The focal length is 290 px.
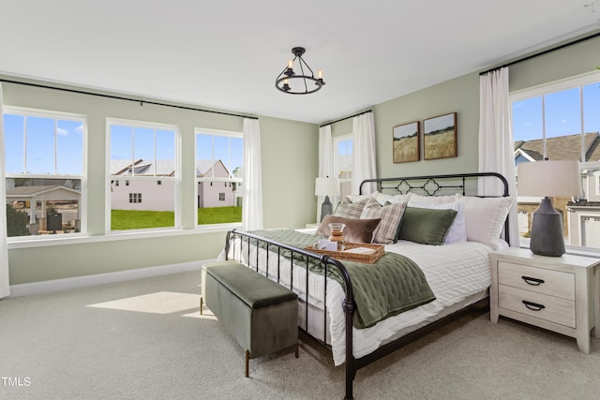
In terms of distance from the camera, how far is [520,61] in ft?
9.44

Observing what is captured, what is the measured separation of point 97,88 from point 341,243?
3.74 meters

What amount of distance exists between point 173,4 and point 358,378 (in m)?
2.87

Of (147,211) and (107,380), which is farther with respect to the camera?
(147,211)

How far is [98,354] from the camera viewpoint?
209 centimetres

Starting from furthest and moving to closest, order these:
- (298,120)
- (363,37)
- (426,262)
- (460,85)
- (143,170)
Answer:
1. (298,120)
2. (143,170)
3. (460,85)
4. (363,37)
5. (426,262)

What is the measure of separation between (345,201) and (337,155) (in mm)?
1711

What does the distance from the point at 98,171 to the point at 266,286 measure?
319 centimetres

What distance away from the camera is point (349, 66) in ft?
10.3

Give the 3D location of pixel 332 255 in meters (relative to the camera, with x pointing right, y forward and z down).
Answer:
(0.23, 2.06, 0.40)

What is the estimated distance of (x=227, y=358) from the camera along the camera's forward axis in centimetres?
204

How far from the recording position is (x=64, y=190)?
3.69 meters

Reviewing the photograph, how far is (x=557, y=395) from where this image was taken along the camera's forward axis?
163 centimetres

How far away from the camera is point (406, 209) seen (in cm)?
303

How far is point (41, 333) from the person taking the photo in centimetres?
240

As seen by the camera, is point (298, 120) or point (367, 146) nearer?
point (367, 146)

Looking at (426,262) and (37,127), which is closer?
(426,262)

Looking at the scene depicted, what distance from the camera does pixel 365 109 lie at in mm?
4633

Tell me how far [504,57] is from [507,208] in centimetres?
158

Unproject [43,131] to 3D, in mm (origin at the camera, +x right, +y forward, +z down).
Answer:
(-3203, 3570, -855)

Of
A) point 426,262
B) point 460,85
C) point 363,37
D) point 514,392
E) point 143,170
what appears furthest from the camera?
point 143,170

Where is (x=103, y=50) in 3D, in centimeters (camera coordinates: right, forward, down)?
(-188, 274, -144)

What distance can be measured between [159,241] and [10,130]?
214 centimetres
